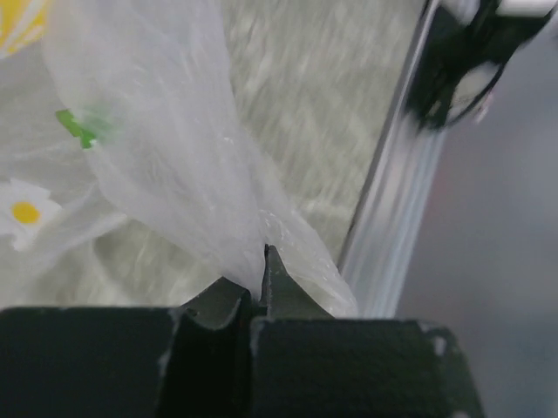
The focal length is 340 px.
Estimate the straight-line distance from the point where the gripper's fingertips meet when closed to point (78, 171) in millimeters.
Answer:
226

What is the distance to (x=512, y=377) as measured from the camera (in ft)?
1.65

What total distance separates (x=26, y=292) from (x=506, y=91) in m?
0.70

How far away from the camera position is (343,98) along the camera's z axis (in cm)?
42.3

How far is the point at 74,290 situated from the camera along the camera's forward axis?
0.942 feet

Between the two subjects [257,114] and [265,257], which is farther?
[257,114]

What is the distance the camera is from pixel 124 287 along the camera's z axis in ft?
0.99

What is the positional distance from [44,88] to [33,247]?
13.7cm

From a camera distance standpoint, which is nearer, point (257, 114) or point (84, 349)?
point (84, 349)

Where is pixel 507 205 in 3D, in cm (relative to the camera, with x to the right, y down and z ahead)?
(36.4, -1.0, 53.5)

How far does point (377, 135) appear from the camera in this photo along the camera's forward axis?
0.44 metres

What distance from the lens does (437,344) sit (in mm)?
32

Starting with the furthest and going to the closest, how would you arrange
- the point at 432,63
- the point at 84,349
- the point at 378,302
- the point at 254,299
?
the point at 432,63 > the point at 378,302 > the point at 254,299 > the point at 84,349

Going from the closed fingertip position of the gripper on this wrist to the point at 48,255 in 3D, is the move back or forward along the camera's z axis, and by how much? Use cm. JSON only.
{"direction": "forward", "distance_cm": 13.2}

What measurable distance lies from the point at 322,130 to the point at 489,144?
0.31 meters

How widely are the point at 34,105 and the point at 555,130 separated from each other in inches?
30.87

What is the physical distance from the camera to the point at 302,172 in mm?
388

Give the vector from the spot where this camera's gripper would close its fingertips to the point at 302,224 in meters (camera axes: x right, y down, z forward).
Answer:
(0.034, -0.003, 0.231)

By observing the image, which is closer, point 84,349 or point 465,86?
point 84,349

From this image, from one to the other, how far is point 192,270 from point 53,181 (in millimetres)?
142

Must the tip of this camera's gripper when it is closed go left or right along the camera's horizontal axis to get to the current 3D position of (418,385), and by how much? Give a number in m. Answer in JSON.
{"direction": "right", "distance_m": 0.018}

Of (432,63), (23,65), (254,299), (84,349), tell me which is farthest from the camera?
(432,63)

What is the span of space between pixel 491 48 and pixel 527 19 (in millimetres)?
43

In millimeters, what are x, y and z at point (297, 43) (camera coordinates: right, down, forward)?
(24, -198, 402)

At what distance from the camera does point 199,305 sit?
3.21 inches

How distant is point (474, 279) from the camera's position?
49.0 cm

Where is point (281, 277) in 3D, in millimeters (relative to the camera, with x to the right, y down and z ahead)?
(1, 20, 104)
